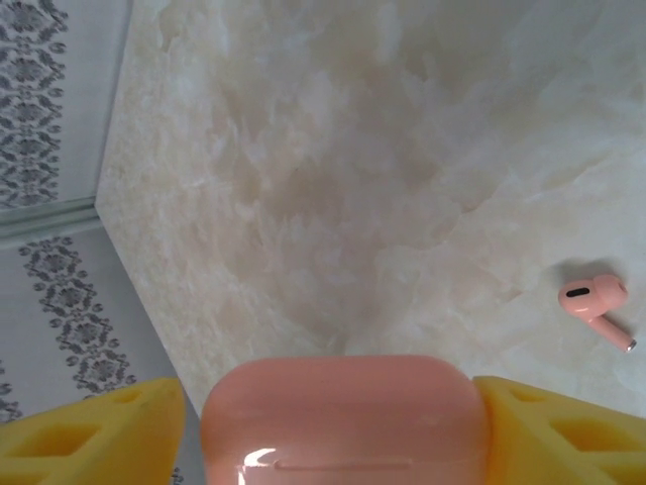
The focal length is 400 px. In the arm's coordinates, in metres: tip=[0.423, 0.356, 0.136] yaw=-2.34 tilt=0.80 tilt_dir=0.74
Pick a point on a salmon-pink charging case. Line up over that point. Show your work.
Salmon-pink charging case: at (385, 419)
Spot straight below the gripper: (325, 396)
Offset right in the image: about 0.019 m
Offset up in the image: about 0.010 m (measured in the arm's xy plane; from this camera angle, the point appears below the landing spot)
Image right, in the arm's axes = (cos(yaw), sin(yaw)) = (cos(-2.34), sin(-2.34)) = (-0.696, -0.718)
Image up, in the arm's axes = (-sin(yaw), cos(yaw)) = (0.718, -0.696)
Move = offset right * image right + offset up * image up = 0.019 * (-0.696, -0.718) + 0.010 * (0.718, -0.696) = (-0.006, -0.021) m
New position = tip + move = (0.423, 0.356) + (-0.006, -0.021) = (0.417, 0.335) m
Length of the move = sqrt((-0.006)^2 + (-0.021)^2) = 0.022 m
Lined up before the move (within 0.02 m)? 0.022 >= 0.02, so no
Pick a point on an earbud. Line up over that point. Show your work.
Earbud: at (586, 298)
Spot straight below the gripper: (325, 396)
Offset right in the image: about 0.028 m
Offset up in the image: about -0.008 m (measured in the arm's xy plane; from this camera angle, the point appears above the landing spot)
Image right, in the arm's axes = (cos(yaw), sin(yaw)) = (cos(-2.34), sin(-2.34)) = (-0.696, -0.718)
Image up, in the arm's axes = (-sin(yaw), cos(yaw)) = (0.718, -0.696)
Move = offset right * image right + offset up * image up = 0.028 * (-0.696, -0.718) + (-0.008) * (0.718, -0.696) = (-0.025, -0.015) m
New position = tip + move = (0.423, 0.356) + (-0.025, -0.015) = (0.398, 0.341) m
Length of the move = sqrt((-0.025)^2 + (-0.015)^2) = 0.029 m
Lined up before the move (within 0.02 m)? 0.029 >= 0.02, so no
